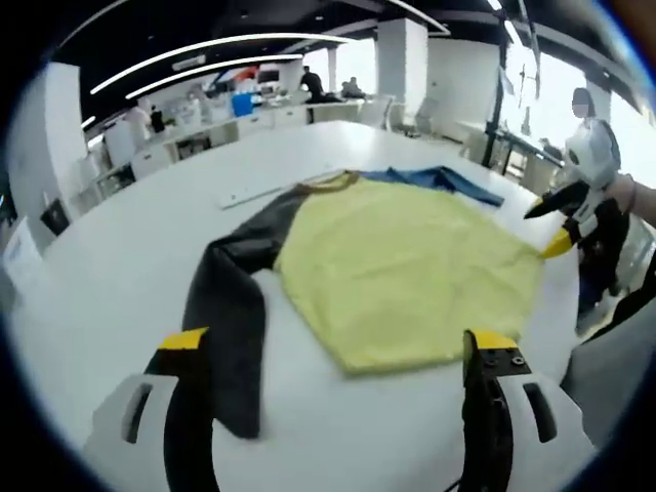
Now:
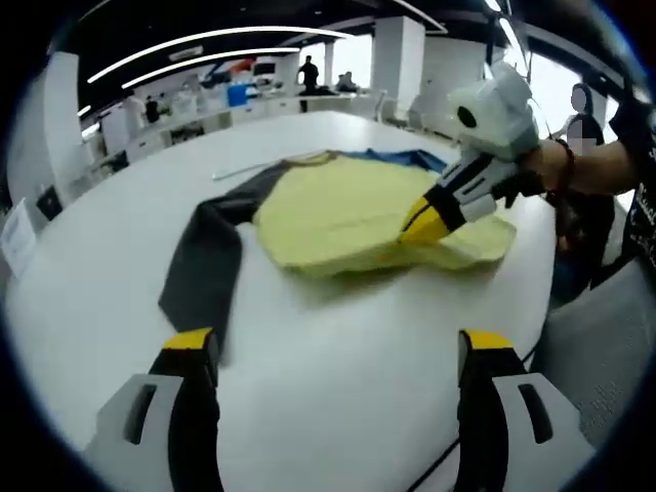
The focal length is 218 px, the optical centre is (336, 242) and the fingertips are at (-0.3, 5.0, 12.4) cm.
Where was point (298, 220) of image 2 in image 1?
[326, 268]
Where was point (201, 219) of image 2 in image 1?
[213, 269]
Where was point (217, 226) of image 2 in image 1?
[233, 277]
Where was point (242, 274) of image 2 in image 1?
[269, 339]
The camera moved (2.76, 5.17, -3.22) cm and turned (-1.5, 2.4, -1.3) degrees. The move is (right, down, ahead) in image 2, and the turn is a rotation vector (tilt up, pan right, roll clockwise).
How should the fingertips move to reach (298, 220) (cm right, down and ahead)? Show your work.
Match in image 1: (326, 268)
Lens distortion: small
Corrected for the turn = (326, 268) rotated by (1.5, -2.4, 1.3) degrees = (316, 262)
Shift in y = 262 - 220 = 42 px
Pixels from centre = 262 - 242 = 20 px
Depth = (focal length × move down - pixels from centre × move ahead) / shift = (218 × 5.17 - 20 × (-3.22)) / 42 = (1127.06 - (-64.4)) / 42 = 1191.46 / 42 = 28.4 cm
Right of the camera = (x - centre x) × depth / focal length = (298 - 336) × 28.4 / 218 = -5.0 cm
Down from the camera = (y - centre y) × depth / focal length = (220 - 242) × 28.4 / 218 = -2.9 cm
Offset = (right, down, depth) - fingertips = (-5.0, -2.9, 28.4) - (-0.3, 5.0, 12.4) = (-4.7, -7.9, 16.0) cm
Between the fingers? no
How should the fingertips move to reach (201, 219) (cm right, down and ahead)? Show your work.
Match in image 1: (213, 269)
Lens distortion: too large to triangulate
Depth by eye ≈ 25.3 cm
Right of the camera ≈ -18.2 cm
Down from the camera ≈ -3.0 cm
Offset = (right, down, depth) - fingertips = (-18.2, -3.0, 25.3) - (-0.3, 5.0, 12.4) = (-17.9, -8.0, 12.9) cm
Between the fingers? no
